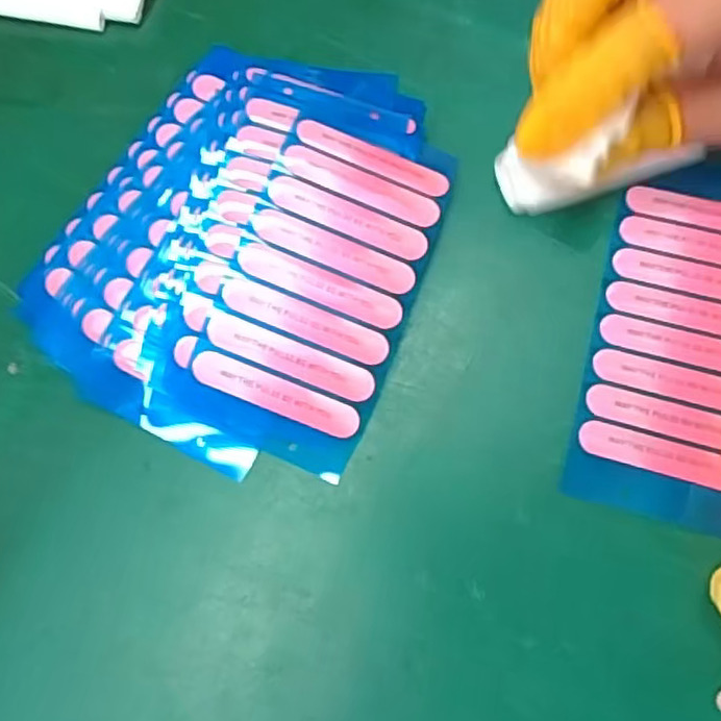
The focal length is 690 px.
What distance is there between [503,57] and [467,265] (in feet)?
0.274

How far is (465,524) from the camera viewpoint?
204mm

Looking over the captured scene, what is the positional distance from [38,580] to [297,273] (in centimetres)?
12.0

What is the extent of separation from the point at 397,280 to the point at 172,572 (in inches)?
4.36

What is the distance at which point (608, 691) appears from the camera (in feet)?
0.621

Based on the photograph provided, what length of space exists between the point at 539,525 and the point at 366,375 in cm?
6.7

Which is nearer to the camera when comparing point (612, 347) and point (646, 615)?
point (646, 615)

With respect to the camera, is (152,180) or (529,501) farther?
(152,180)

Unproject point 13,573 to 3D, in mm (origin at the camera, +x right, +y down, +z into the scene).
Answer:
(-104, 64, 203)

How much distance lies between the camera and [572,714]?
7.37 inches

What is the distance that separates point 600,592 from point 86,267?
0.605 ft

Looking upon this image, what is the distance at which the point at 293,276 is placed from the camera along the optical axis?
0.207 m

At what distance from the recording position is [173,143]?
0.233m

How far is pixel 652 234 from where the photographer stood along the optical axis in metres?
0.227

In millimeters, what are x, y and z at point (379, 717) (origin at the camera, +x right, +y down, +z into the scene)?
(5, 96, 187)

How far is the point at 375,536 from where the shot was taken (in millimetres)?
204

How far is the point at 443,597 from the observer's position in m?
0.197

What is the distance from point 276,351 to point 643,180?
0.135 m

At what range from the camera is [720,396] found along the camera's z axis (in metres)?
0.211

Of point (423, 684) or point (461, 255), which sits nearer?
point (423, 684)

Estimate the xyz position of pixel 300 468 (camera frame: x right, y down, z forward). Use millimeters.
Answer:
(-18, 33, 210)
